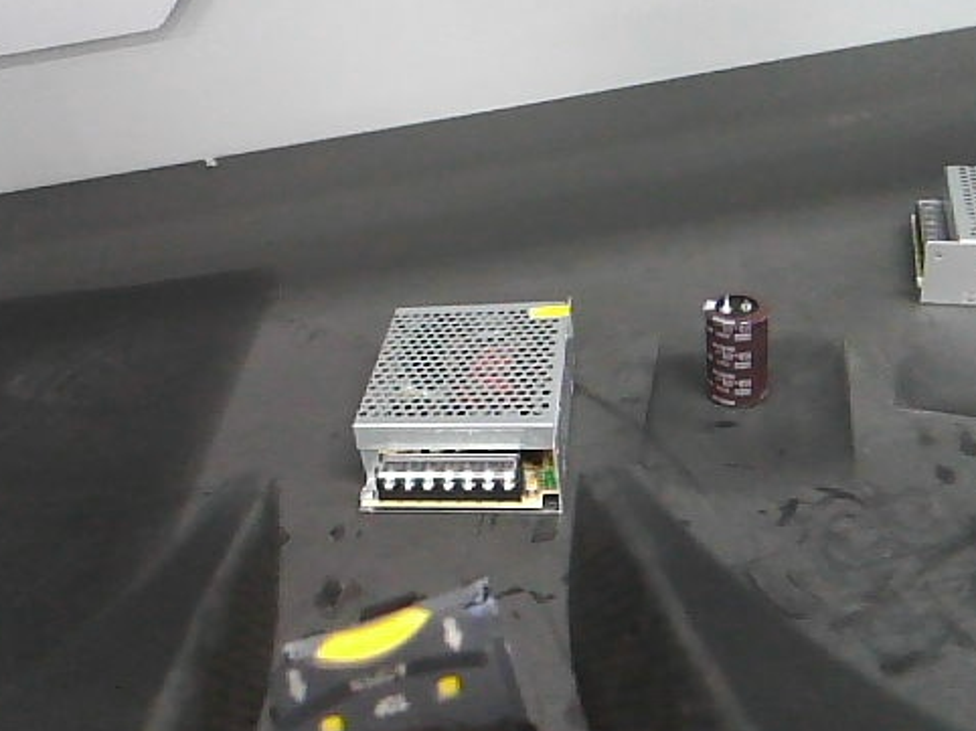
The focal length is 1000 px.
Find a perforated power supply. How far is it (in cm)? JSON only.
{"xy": [462, 414], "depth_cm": 46.9}
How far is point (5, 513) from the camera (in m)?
0.52
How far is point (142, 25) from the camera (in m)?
0.85
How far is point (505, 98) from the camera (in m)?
0.93
